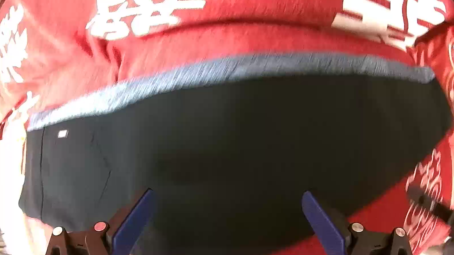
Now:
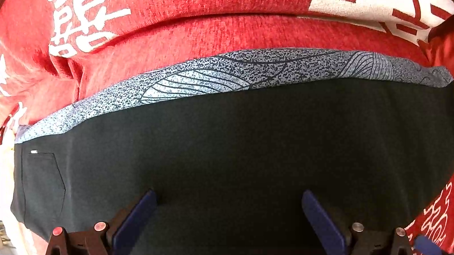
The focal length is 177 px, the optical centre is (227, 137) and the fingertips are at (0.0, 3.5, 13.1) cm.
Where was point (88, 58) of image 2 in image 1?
[131, 44]
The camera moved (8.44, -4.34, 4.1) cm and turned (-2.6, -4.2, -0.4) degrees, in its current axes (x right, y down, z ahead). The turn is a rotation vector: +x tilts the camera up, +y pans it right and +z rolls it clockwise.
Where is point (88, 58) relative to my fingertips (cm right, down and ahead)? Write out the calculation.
Same point in image 1: (131, 44)
Lens distortion: too large to triangulate
Depth ≈ 16.9 cm
Right of the camera ≈ -19.3 cm
Down from the camera ≈ -10.9 cm
Offset = (right, down, depth) − fingertips = (-19.3, -10.9, 16.9) − (0.0, 3.5, 13.1) = (-19.3, -14.4, 3.8) cm
Between the fingers? no
